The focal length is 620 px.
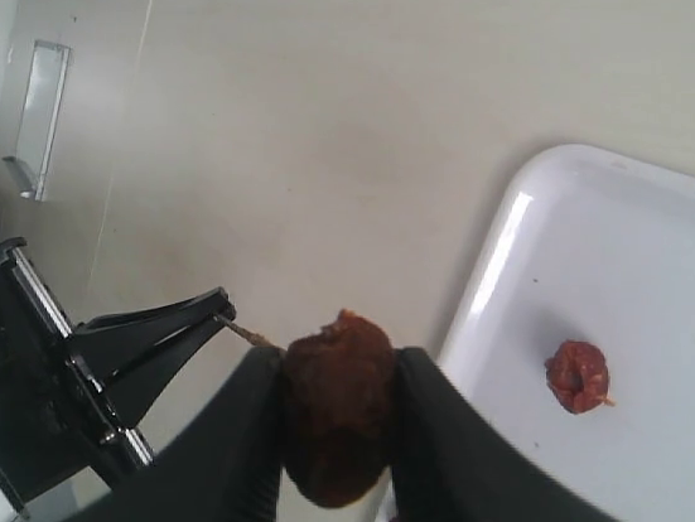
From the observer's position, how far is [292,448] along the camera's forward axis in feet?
0.352

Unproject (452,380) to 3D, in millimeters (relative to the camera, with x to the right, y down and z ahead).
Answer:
(50, 57, 306)

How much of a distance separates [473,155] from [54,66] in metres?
1.204

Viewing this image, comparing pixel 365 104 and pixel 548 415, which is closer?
pixel 548 415

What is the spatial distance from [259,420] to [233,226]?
45.4 cm

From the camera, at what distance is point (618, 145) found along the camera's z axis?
0.844 feet

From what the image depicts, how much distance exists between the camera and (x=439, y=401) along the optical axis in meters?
0.096

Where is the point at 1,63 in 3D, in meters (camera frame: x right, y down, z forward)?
(-1.146, -0.655, 2.022)

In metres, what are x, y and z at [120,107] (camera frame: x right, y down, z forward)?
(-0.316, -0.213, 0.852)

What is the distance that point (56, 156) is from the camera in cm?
117.9

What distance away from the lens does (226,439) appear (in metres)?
0.084

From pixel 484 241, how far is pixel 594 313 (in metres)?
0.063

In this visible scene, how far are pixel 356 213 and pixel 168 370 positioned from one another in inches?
6.20

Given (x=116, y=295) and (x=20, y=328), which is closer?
(x=20, y=328)

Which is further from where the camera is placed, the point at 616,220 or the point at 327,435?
the point at 616,220

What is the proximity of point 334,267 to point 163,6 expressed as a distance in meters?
0.520

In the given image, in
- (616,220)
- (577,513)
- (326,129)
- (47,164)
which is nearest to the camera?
(577,513)

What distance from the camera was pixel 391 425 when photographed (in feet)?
0.355

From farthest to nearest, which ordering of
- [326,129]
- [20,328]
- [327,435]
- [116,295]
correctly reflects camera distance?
[116,295], [326,129], [20,328], [327,435]

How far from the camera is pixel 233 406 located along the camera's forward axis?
93 millimetres

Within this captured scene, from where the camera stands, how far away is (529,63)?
300 millimetres

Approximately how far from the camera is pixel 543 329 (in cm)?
27.5

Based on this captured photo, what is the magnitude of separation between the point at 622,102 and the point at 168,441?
48.6 cm
